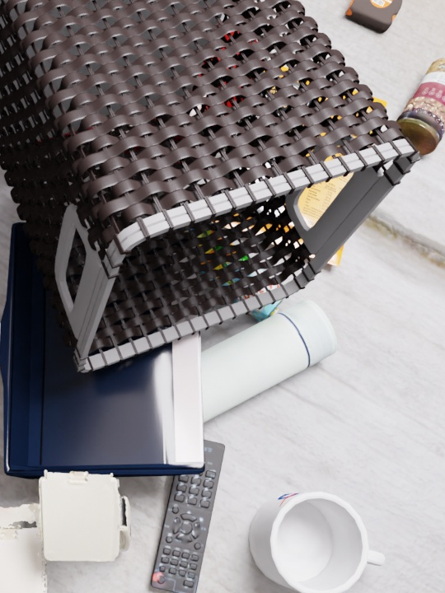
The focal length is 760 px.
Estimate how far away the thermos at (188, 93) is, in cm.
84.0
